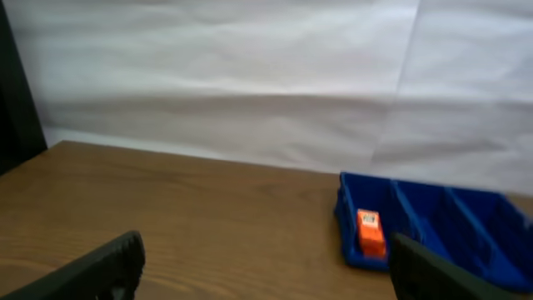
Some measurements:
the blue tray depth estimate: 17.0 inches
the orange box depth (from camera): 16.4 inches
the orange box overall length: 3.0 inches
